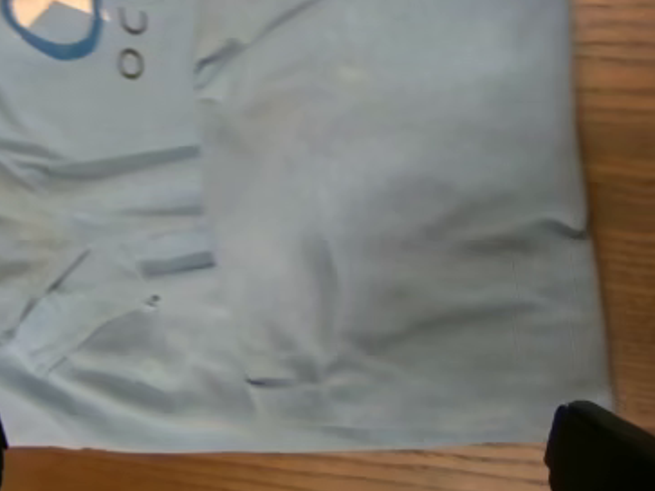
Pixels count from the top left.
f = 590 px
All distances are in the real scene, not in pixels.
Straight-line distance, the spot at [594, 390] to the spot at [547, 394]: 1.7 cm.
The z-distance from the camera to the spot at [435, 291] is 24.6 cm.
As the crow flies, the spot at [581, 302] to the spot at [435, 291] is 5.4 cm.
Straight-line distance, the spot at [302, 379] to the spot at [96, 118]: 16.1 cm.
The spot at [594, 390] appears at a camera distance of 23.6 cm.
